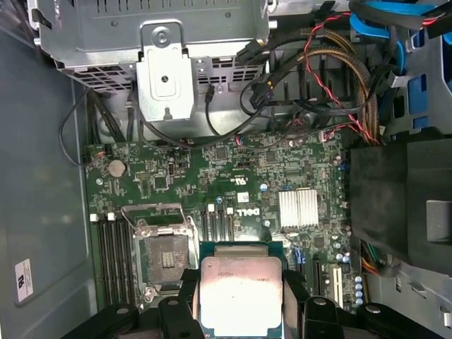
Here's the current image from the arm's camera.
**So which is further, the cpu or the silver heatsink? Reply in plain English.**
It would be the silver heatsink.

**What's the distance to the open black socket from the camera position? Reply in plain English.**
About 33.2 cm from the camera.

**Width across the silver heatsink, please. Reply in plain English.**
Just about 4.4 cm.

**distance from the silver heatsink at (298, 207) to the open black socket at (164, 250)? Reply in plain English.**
roughly 16.6 cm

